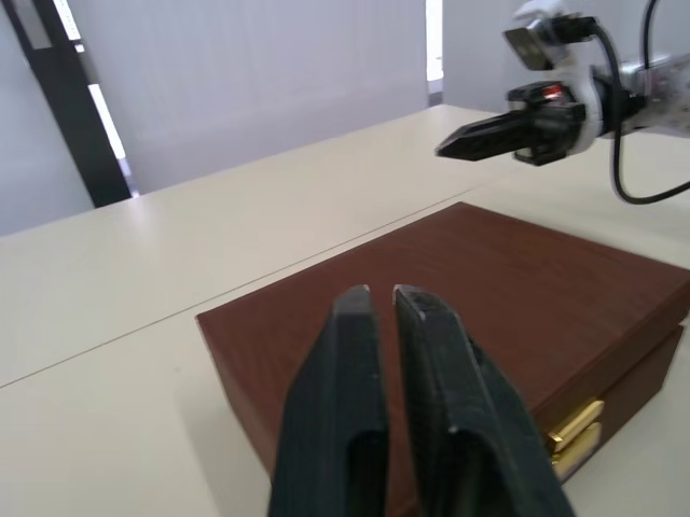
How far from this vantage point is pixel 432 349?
0.068m

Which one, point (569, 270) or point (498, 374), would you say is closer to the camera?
point (498, 374)

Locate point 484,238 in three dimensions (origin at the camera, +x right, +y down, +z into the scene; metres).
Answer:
(0.091, -0.011, 0.278)

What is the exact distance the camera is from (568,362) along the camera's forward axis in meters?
0.181

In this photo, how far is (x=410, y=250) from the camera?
10.99 inches

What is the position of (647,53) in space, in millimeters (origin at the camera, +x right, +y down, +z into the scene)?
(230, -155, 323)

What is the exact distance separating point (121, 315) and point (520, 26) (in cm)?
42.2

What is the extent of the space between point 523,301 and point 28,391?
362mm

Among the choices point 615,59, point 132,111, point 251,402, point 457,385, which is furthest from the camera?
point 132,111

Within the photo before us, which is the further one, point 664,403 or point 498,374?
point 664,403

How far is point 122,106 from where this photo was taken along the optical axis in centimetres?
86.2

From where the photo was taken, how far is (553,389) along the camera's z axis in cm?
17.0

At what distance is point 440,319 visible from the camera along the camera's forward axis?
0.075 meters

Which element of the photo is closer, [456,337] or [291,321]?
[456,337]

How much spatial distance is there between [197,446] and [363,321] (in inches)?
9.22

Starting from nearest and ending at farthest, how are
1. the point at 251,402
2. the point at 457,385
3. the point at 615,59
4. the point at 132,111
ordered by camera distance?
the point at 457,385 → the point at 251,402 → the point at 615,59 → the point at 132,111

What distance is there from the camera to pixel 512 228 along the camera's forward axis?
0.933 feet

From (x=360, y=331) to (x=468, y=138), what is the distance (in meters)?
0.298

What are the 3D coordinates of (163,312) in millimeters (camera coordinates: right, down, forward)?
(-171, 53, 398)

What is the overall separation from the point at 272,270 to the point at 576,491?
31.6cm

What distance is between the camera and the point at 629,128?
34.6cm

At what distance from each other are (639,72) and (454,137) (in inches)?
5.74

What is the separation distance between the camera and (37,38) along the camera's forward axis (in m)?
0.738
